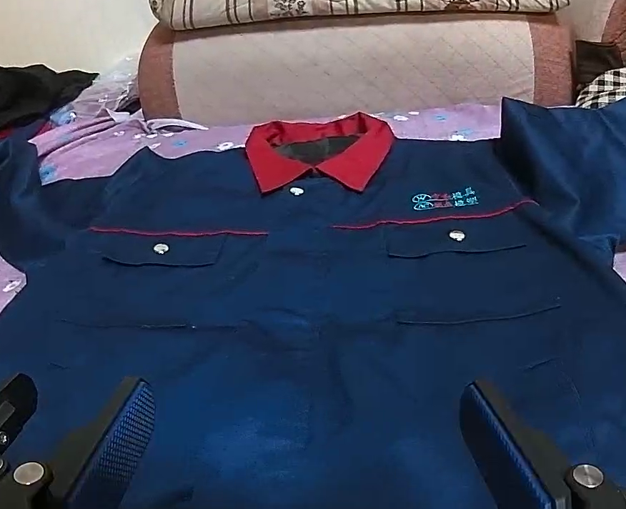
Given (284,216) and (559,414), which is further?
(284,216)

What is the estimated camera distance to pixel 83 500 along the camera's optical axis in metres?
0.066

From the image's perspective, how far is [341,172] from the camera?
0.476 meters

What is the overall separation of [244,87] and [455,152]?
1.293 ft

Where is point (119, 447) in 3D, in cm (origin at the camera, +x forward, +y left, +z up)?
(8.6, 4.4, -4.4)

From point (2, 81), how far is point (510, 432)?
1.062 meters

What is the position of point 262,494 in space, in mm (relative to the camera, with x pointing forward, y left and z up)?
(202, 26, -124)

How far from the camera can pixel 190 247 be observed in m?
0.404

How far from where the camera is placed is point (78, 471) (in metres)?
0.069

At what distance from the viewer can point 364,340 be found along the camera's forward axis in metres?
0.287

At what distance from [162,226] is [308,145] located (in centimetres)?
21.8

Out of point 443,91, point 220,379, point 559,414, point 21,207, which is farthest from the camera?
point 443,91

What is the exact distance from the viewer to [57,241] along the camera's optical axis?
41.8cm

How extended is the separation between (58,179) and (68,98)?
1.205 ft

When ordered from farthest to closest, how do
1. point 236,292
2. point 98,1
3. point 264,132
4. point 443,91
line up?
point 98,1, point 443,91, point 264,132, point 236,292

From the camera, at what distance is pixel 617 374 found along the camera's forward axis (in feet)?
0.734

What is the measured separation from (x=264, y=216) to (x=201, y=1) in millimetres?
460

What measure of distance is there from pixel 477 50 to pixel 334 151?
0.349 metres

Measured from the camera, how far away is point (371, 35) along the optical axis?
2.132 feet

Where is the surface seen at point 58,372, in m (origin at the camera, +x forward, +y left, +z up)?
(0.283, 0.192, -0.089)

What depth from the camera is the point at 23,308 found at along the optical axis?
1.128 feet

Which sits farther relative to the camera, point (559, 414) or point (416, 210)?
point (416, 210)

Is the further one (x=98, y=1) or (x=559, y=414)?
(x=98, y=1)
